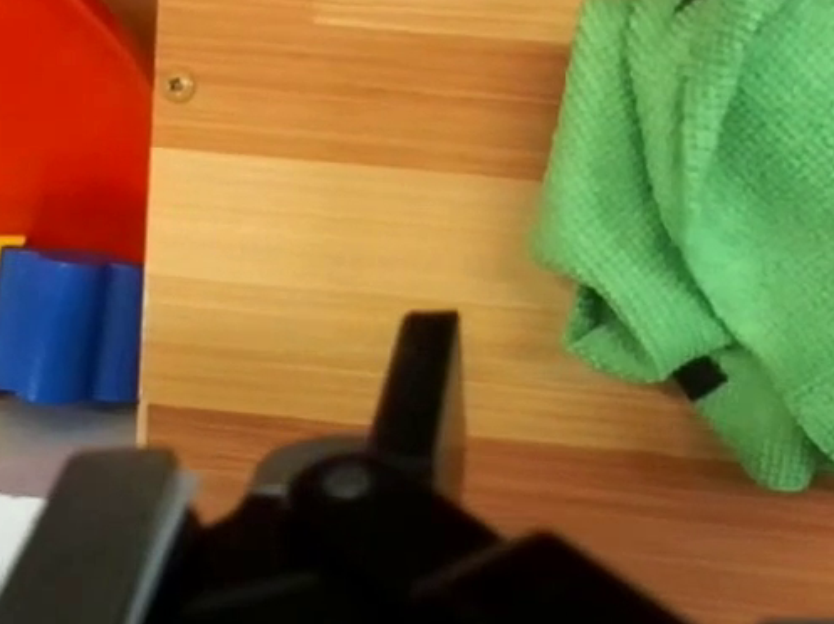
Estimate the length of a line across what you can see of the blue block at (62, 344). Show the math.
Real span ≈ 4.1 cm
Endpoints: (55, 403), (74, 255)
Apparent span = √((74 − 55)² + (403 − 255)²) = 149 px
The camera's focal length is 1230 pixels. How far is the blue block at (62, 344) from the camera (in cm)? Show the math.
Distance = focal length × real span ÷ apparent span = 1230 × 4.1 ÷ 149 = 33.8 cm
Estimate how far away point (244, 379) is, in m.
0.29
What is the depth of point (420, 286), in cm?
28.1
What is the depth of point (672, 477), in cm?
28.2
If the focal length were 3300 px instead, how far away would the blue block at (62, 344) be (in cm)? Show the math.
Distance = focal length × real span ÷ apparent span = 3300 × 4.1 ÷ 149 = 90.8 cm
